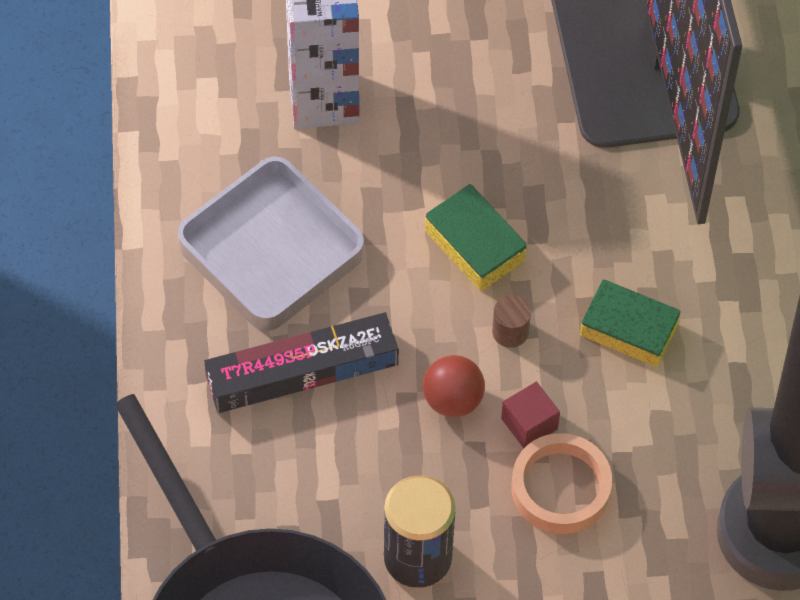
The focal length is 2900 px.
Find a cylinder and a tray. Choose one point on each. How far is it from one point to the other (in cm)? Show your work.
Cylinder: at (511, 321), depth ≈ 287.6 cm
Tray: at (271, 243), depth ≈ 296.0 cm
Gap in the image plane ≈ 25.5 cm
Depth gap = 296.0 - 287.6 = 8.4 cm
Distance = sqrt(gap in the image plane^2 + depth gap^2) = sqrt(25.5^2 + 8.4^2) = 26.8 cm
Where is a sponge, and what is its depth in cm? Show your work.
Pixel: (630, 322)
Edge pixels: (589, 306), (670, 339)
Size in pixels = sqrt((670 - 589)^2 + (339 - 306)^2) = 87 px
Real size ≈ 8.8 cm
Distance from the camera = focal length * real size / size in pixels = 2900 * 8.8 / 87 = 293.3 cm
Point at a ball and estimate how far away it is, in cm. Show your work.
Pixel: (453, 386)
Edge pixels: (423, 386), (484, 386)
Size in pixels = 484 - 423 = 61 px
Real size ≈ 6.0 cm
Distance from the camera = focal length * real size / size in pixels = 2900 * 6.0 / 61 = 285.2 cm
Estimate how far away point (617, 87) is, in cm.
304.7
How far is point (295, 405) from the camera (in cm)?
287.6
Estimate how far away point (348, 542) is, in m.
2.806
